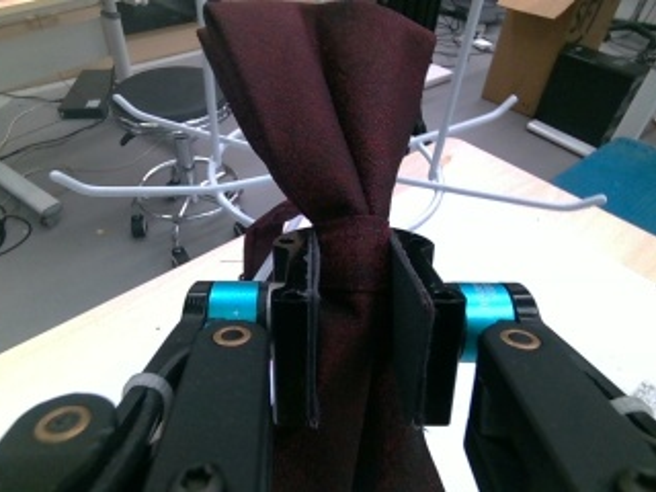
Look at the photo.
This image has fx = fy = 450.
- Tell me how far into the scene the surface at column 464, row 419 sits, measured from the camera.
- In camera coordinates, the surface at column 464, row 419 has a depth of 12.9 inches.
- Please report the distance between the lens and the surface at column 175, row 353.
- In camera coordinates, the surface at column 175, row 353 has a depth of 2.8 inches.
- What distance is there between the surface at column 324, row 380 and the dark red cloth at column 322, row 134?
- The dark red cloth at column 322, row 134 lies at a distance from the surface at column 324, row 380 of about 2.0 inches.
